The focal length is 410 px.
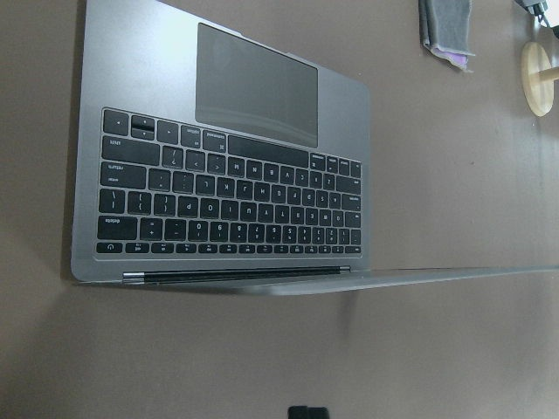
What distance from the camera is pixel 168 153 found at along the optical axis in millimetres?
310

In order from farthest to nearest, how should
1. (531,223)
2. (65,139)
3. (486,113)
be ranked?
(531,223)
(486,113)
(65,139)

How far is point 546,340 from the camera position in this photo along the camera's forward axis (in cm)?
79.2

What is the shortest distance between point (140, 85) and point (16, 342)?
191 mm

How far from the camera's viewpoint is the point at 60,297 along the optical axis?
0.875ft

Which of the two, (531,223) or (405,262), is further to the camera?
(531,223)

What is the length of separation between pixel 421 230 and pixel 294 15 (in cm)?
31.0

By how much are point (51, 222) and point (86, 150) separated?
52 mm

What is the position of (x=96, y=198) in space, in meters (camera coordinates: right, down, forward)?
(-0.125, -0.009, 0.276)

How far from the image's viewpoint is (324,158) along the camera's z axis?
417mm

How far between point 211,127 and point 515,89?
684 millimetres

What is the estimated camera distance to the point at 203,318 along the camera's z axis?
0.331m

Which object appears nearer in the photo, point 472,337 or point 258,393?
point 258,393

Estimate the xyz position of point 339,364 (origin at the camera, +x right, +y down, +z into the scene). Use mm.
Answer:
(62, 160, 427)

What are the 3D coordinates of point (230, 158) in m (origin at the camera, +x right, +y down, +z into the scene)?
(-0.042, -0.045, 0.344)

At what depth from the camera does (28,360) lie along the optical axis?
25.3 cm

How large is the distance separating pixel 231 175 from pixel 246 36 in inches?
5.32

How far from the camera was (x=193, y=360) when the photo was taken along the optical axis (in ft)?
1.061

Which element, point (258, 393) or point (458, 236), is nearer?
point (258, 393)

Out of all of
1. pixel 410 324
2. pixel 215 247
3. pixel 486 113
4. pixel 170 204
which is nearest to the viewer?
pixel 170 204

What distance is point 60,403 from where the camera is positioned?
263 mm

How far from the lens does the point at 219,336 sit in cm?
33.9

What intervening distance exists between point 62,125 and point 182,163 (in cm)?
8.6
